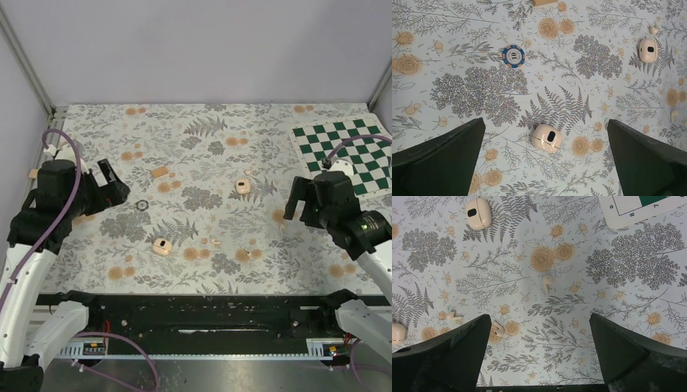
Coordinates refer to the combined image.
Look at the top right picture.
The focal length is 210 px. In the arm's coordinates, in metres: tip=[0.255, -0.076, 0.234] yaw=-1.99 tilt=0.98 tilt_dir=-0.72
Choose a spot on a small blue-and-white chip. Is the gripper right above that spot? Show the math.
Small blue-and-white chip: pixel (513, 56)
Spot straight below the gripper: (491, 112)
Offset right in the picture ≈ 0.035 m
Offset up in the picture ≈ 0.098 m
Picture right, in the arm's axes = (cos(yaw), sin(yaw)) = (cos(-1.99), sin(-1.99)) = (-0.407, -0.913)
Picture up, in the arm's axes = (-sin(yaw), cos(yaw)) = (0.913, -0.407)
Move = offset right * picture right + offset up * picture up = 0.035 * (-0.407, -0.913) + 0.098 * (0.913, -0.407) = (0.075, -0.072) m
New position = tip + move = (0.255, -0.076) + (0.075, -0.072) = (0.330, -0.148) m
Distance to move = sqrt(0.075^2 + (-0.072)^2) = 0.104 m
Lined up (within 0.02 m)? 0.104 >= 0.02, so no
